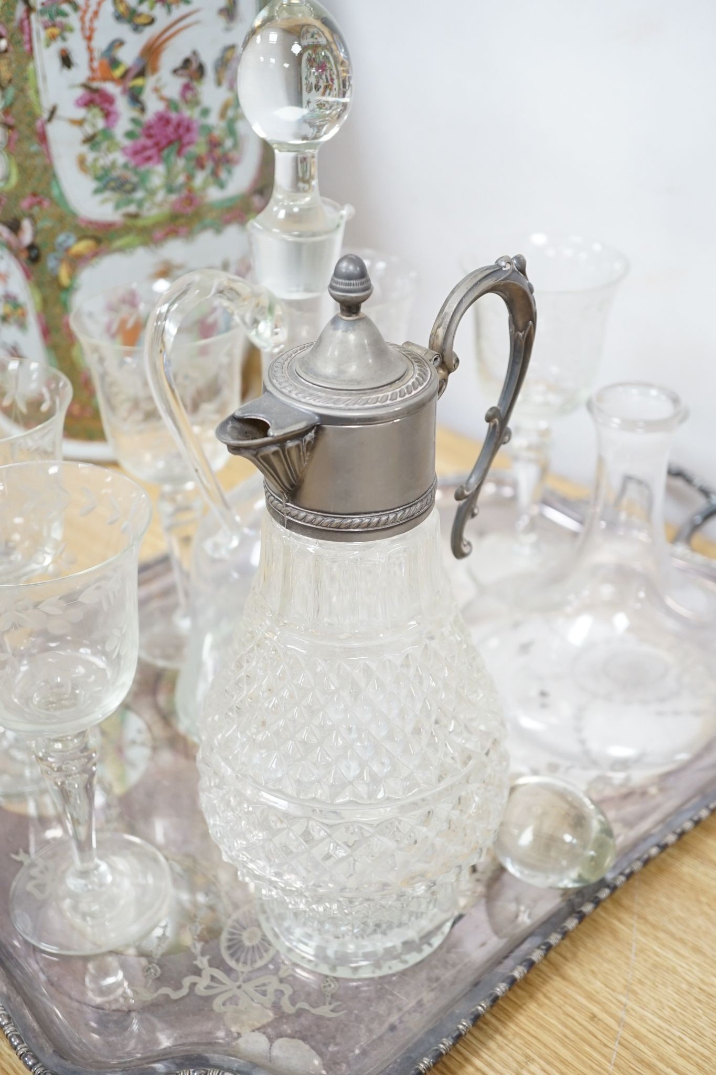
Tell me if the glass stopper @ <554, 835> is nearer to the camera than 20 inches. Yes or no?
No

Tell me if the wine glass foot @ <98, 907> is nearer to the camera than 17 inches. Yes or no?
No

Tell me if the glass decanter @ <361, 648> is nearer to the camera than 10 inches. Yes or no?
No

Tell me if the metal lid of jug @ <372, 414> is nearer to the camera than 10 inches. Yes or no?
No

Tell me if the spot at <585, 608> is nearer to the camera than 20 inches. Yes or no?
No

